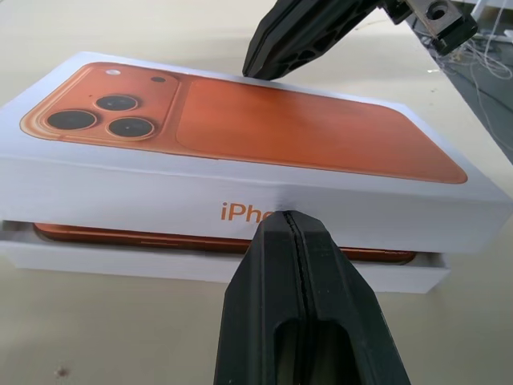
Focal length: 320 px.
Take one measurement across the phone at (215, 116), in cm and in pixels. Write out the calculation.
Real size ~ 15.5 cm
Endpoints: (46, 97), (432, 141)
Size in the image = sqrt((432 - 46)**2 + (141 - 97)**2) = 388 px
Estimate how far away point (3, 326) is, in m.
0.103
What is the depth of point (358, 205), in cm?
9.6
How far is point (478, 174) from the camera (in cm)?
11.6
